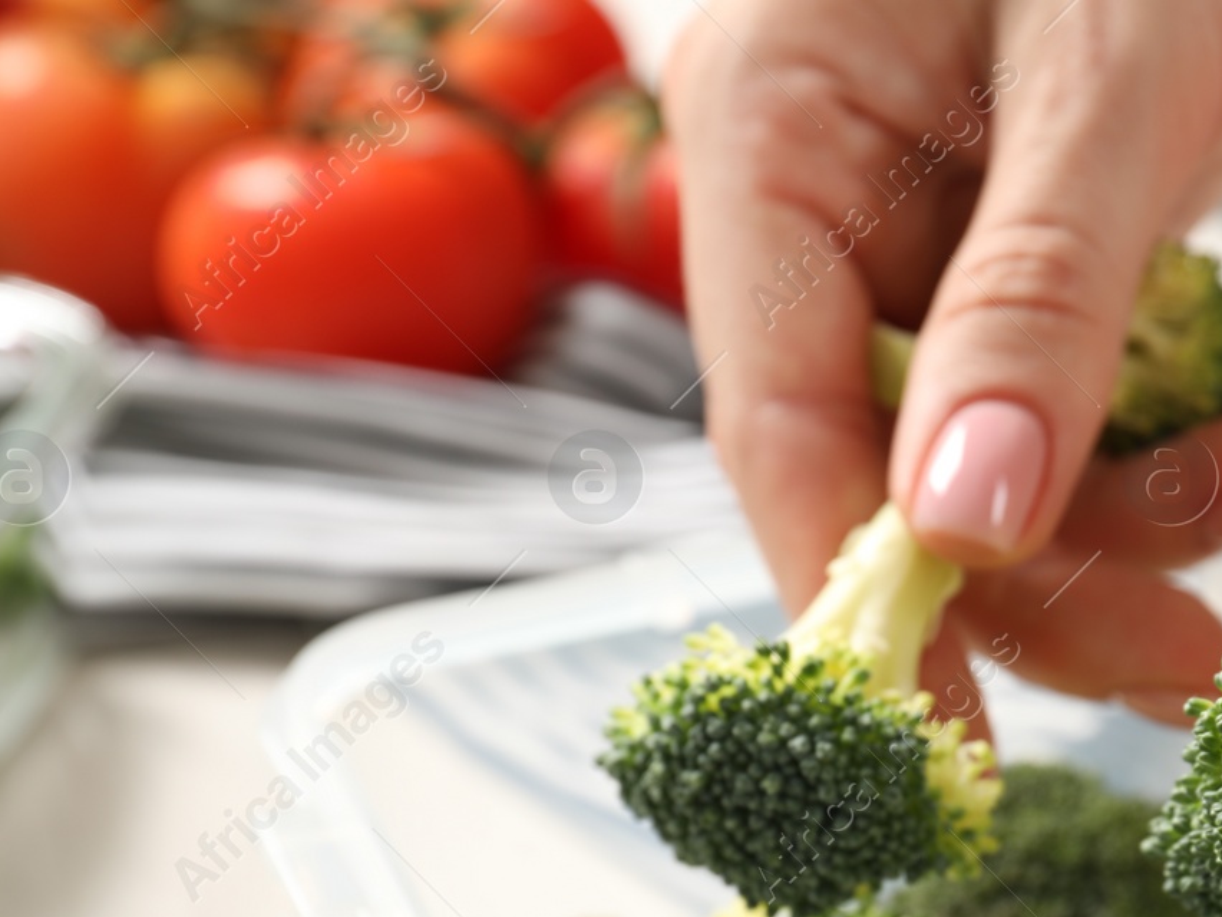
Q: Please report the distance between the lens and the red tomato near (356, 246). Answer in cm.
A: Somewhere near 54.8 cm.
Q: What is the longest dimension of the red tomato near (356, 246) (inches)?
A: I'd put the red tomato near (356, 246) at 2.7 in.
